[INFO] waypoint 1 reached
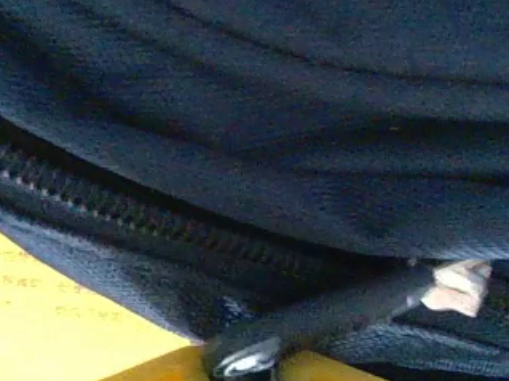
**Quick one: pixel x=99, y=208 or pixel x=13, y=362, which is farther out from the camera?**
Pixel x=13, y=362

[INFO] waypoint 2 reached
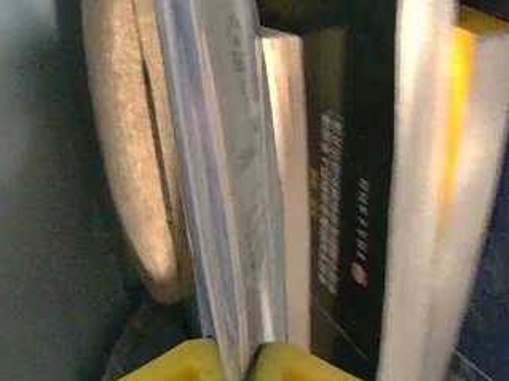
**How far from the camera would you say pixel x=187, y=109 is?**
0.087 m

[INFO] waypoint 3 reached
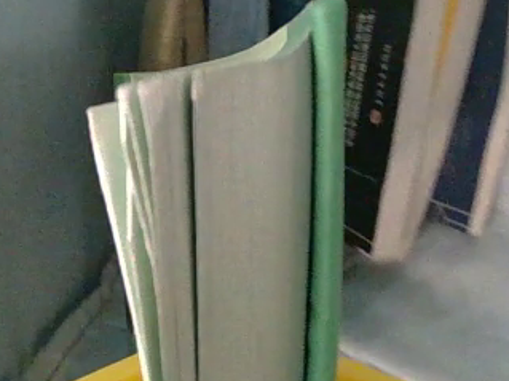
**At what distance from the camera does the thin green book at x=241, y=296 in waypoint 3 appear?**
0.058 m

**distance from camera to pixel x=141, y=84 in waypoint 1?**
0.090 m

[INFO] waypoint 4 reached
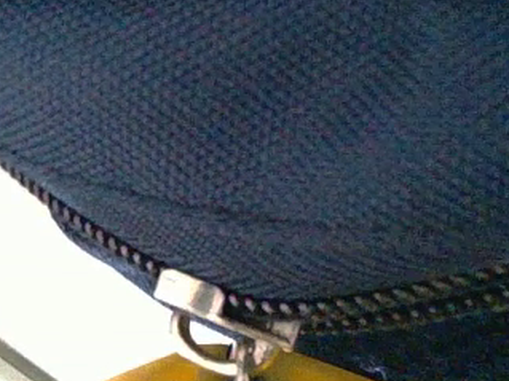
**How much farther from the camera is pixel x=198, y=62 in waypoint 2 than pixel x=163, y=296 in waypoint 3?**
0.030 m

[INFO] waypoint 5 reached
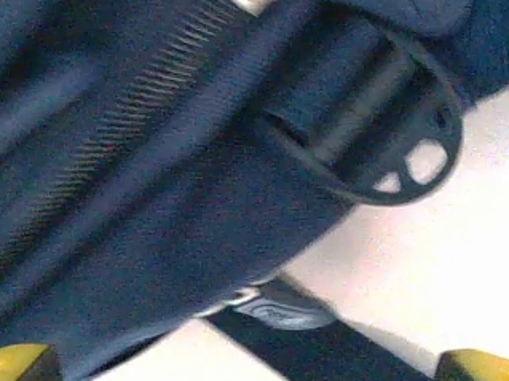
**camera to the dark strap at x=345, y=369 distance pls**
0.186 m

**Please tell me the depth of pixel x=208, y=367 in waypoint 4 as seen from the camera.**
0.080 m

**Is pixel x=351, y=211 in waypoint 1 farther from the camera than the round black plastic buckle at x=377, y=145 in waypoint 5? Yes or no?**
No

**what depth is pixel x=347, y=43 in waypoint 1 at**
0.085 m

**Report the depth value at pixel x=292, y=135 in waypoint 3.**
0.058 m

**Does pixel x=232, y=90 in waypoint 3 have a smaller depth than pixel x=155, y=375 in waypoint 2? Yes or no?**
Yes

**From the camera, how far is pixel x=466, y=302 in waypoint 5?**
0.188 m

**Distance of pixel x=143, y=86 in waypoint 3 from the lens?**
0.052 m

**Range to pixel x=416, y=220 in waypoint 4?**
0.071 m

